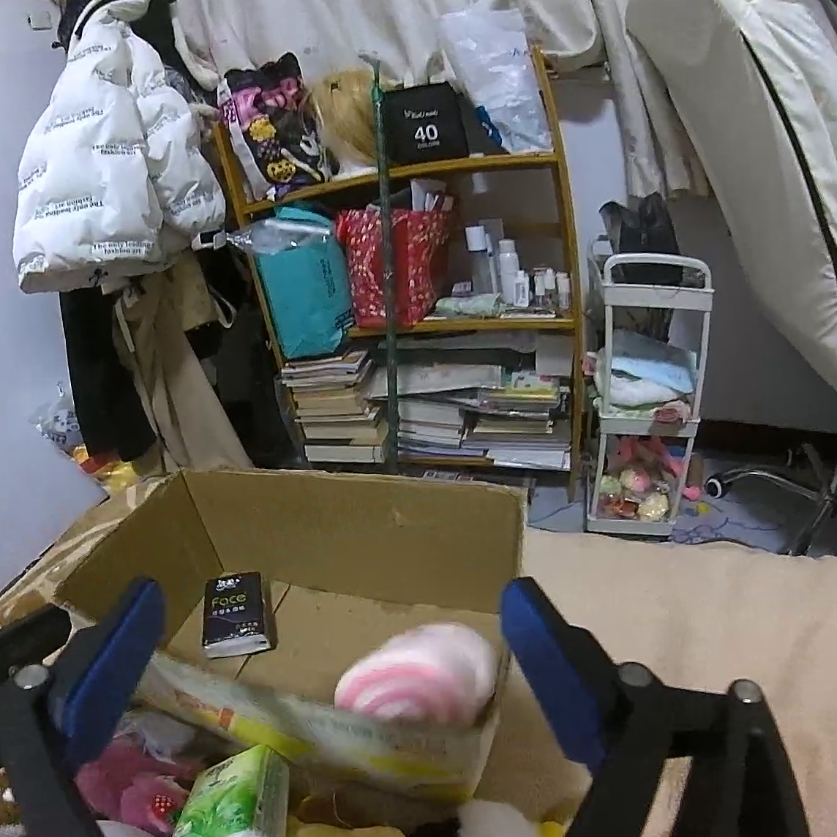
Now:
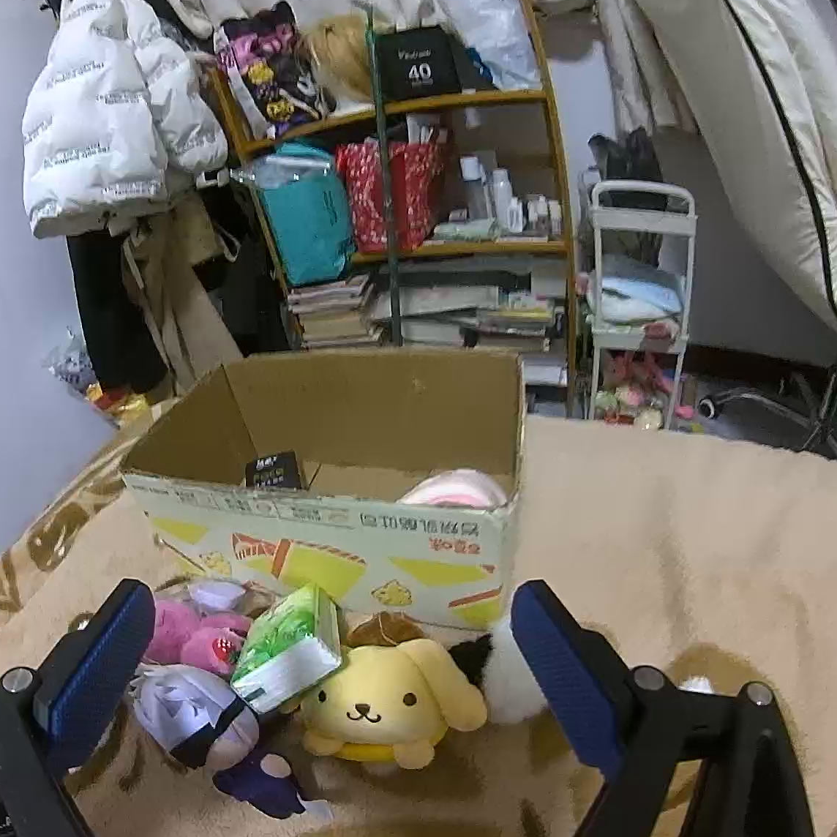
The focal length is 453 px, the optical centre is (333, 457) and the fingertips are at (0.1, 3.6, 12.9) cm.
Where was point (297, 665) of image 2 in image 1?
out of view
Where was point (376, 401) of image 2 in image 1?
[351, 528]
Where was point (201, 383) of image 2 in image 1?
[156, 492]
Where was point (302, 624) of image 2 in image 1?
[240, 811]
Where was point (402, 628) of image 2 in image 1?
[357, 813]
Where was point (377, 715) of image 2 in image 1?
out of view
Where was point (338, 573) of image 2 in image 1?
[289, 745]
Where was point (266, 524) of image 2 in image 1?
[206, 692]
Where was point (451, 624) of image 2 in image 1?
[416, 797]
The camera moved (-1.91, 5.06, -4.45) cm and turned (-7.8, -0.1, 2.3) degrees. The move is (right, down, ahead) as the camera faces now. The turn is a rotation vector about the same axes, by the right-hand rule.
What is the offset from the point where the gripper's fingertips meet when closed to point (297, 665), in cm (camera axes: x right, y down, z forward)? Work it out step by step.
In image 1: out of view, so can't triangulate
Depth ≈ 20.2 cm
Right of the camera ≈ -1.8 cm
Down from the camera ≈ 10.1 cm
Offset = (right, down, depth) − fingertips = (-1.8, 10.1, 20.2) − (0.1, 3.6, 12.9) = (-1.9, 6.5, 7.3) cm
Between the fingers? no
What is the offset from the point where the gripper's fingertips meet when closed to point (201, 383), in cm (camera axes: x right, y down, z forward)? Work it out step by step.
In image 1: (156, 492)
Lens distortion: too large to triangulate
Depth ≈ 35.3 cm
Right of the camera ≈ -10.7 cm
Down from the camera ≈ -6.0 cm
Offset = (right, down, depth) − fingertips = (-10.7, -6.0, 35.3) − (0.1, 3.6, 12.9) = (-10.8, -9.6, 22.4) cm
Between the fingers? no
